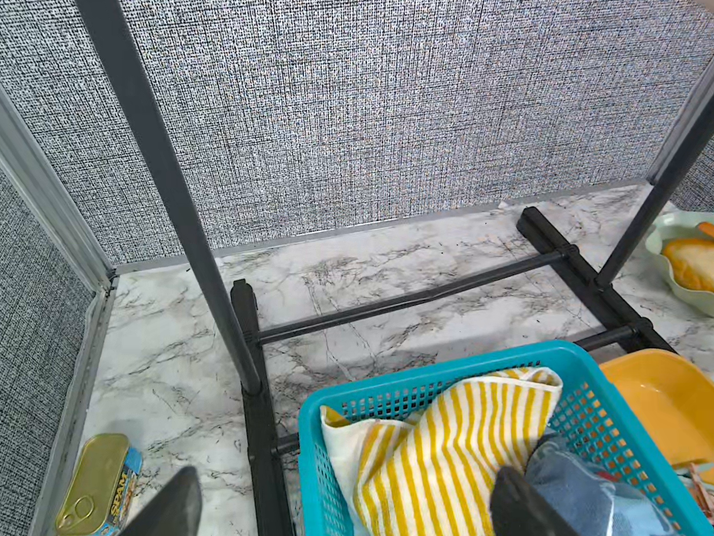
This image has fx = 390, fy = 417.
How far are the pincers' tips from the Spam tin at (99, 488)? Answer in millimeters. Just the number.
446
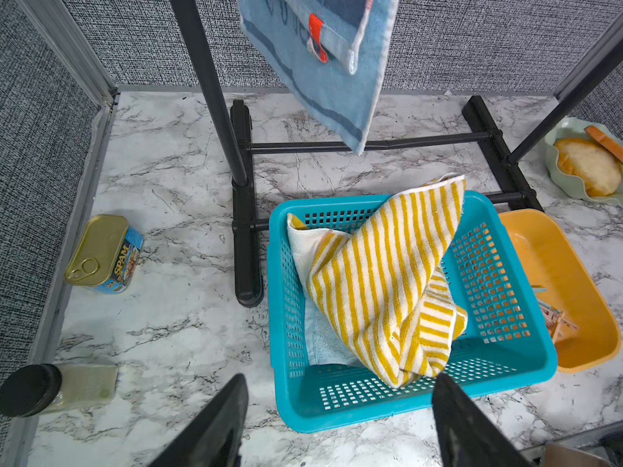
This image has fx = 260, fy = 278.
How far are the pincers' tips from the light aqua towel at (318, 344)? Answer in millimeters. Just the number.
282
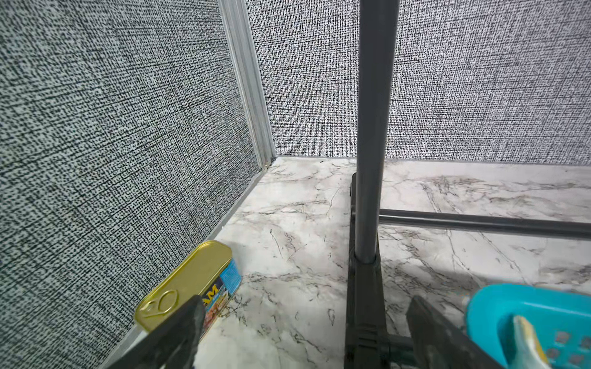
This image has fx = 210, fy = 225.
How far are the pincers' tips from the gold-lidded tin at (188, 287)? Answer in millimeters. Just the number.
166
